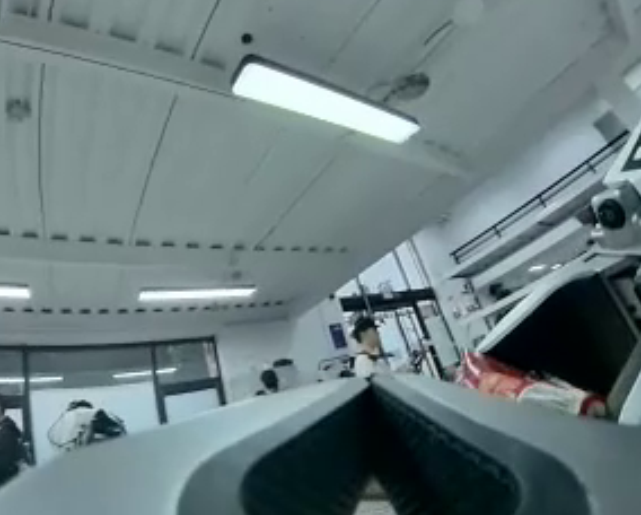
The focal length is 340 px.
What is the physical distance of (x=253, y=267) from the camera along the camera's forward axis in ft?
14.153

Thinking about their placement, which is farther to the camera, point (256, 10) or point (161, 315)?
point (161, 315)

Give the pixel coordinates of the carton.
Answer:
[533, 389]

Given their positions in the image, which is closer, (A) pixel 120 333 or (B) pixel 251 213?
(B) pixel 251 213

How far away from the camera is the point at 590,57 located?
2.171 meters

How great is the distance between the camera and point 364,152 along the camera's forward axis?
9.198 ft

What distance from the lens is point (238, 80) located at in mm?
1475

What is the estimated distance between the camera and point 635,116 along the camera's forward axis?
83.01 inches

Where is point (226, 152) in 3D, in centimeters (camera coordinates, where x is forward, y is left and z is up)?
(241.3, 70.3, 75.7)

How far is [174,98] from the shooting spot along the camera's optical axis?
1858 mm

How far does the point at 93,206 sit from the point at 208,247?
4.231ft

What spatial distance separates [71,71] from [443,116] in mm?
2663

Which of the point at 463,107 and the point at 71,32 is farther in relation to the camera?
the point at 463,107

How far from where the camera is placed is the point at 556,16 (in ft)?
5.756

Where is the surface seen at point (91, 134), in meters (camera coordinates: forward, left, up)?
(1.907, 1.480, 0.730)

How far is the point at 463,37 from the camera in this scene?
185.6 cm

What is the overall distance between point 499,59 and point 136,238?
3.537 metres

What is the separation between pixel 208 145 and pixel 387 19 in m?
1.463
